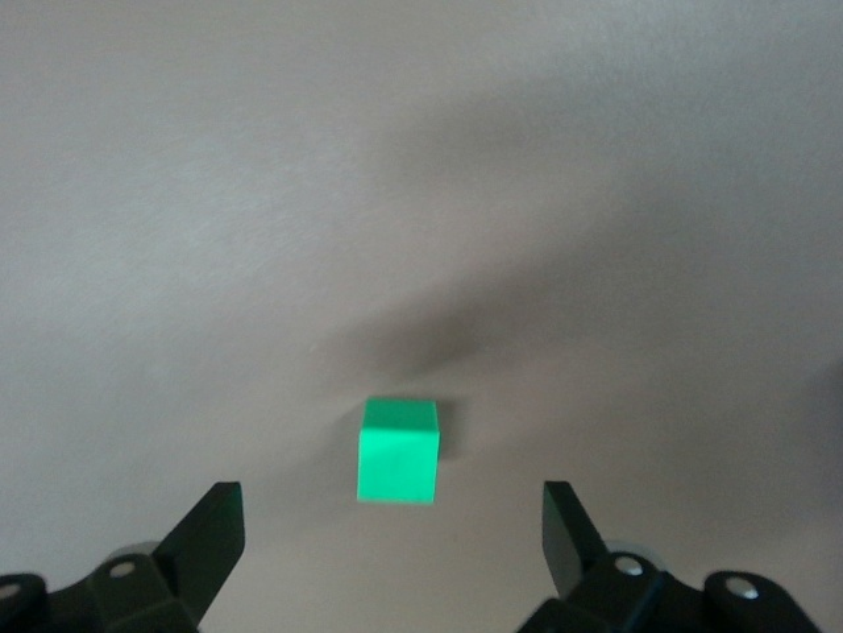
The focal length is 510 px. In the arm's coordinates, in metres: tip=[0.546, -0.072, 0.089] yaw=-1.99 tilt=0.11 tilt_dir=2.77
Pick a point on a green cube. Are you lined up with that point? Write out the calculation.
Green cube: pixel (399, 434)
Where the gripper would land: (401, 433)
Offset right in the image ≈ -0.001 m
Offset up in the image ≈ 0.000 m
Image right, in the arm's axes = (cos(yaw), sin(yaw)) = (cos(-1.99), sin(-1.99)) = (-0.407, -0.913)
Image up, in the arm's axes = (-sin(yaw), cos(yaw)) = (0.913, -0.407)
Move = offset right · image right + offset up · image up = -0.001 · (-0.407, -0.913) + 0.000 · (0.913, -0.407) = (0.000, 0.001) m
New position = tip + move = (0.546, -0.072) + (0.000, 0.001) = (0.546, -0.071) m
Distance to move = √(0.000² + 0.001²) = 0.001 m
Lined up (within 0.02 m)? 0.001 < 0.02, so yes
